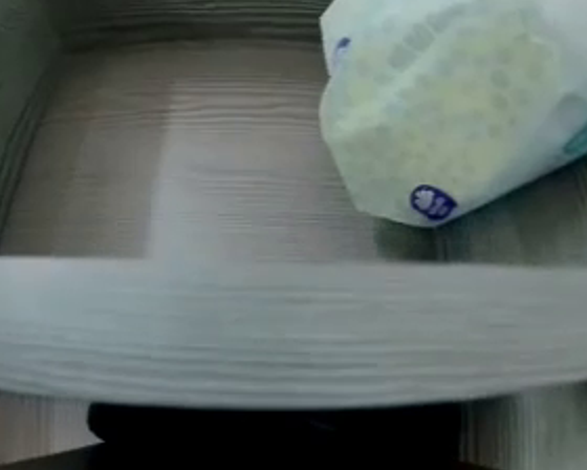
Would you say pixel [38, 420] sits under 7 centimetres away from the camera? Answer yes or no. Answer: no
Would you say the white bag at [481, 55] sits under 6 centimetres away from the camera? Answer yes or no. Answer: no
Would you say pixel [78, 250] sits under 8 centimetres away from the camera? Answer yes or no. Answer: no
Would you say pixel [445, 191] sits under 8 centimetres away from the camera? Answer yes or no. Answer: no
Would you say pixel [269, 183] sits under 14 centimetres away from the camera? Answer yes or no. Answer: no
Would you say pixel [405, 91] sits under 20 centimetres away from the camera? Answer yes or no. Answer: yes
